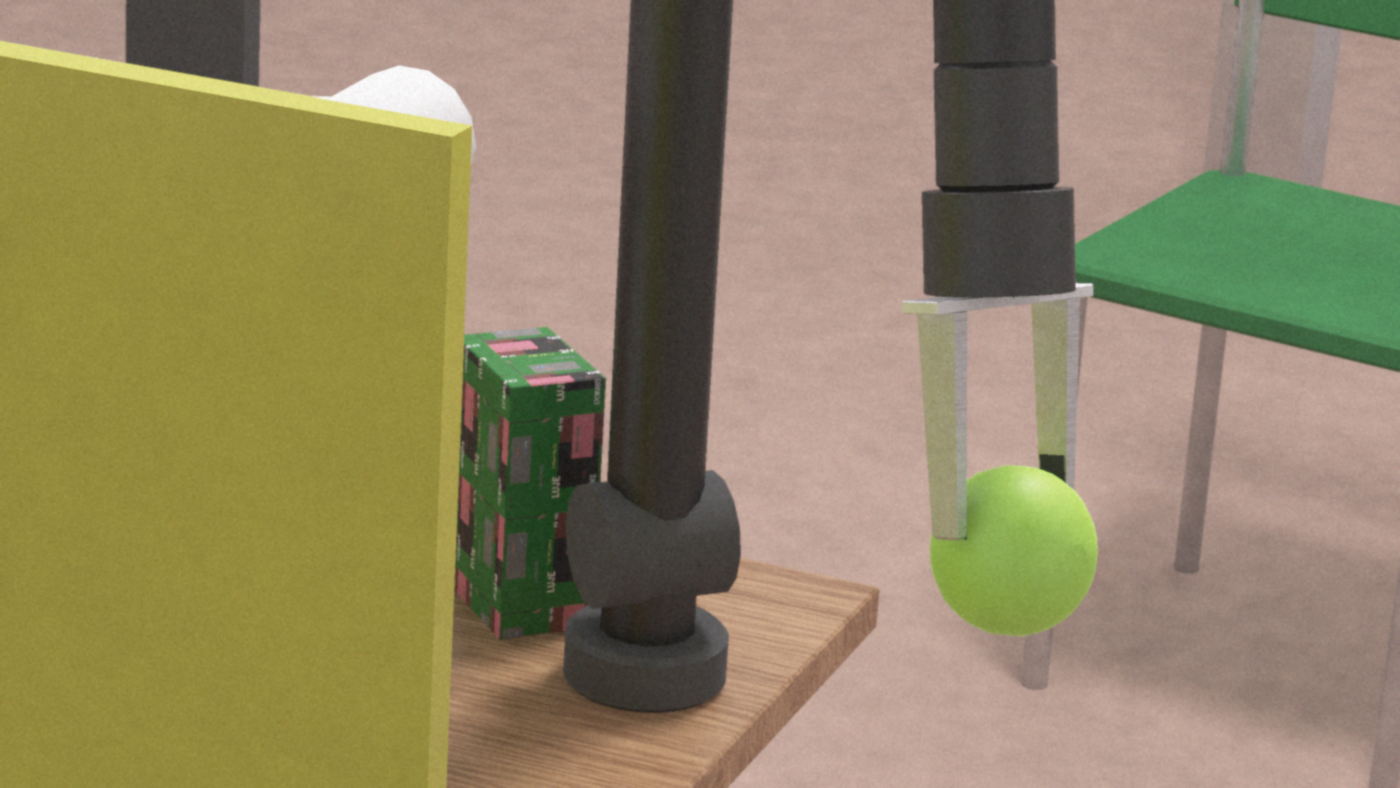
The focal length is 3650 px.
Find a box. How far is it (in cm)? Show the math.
Position in the image: (523, 476)
Endpoints: (524, 636), (536, 328)
Size in the image = sqrt((536 - 524)^2 + (636 - 328)^2) = 308 px
True size: about 18.7 cm
Depth = focal length * true size / size in the image = 3650 * 18.7 / 308 = 221.6 cm
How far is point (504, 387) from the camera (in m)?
2.152
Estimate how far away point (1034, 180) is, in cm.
168.9
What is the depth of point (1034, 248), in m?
1.684
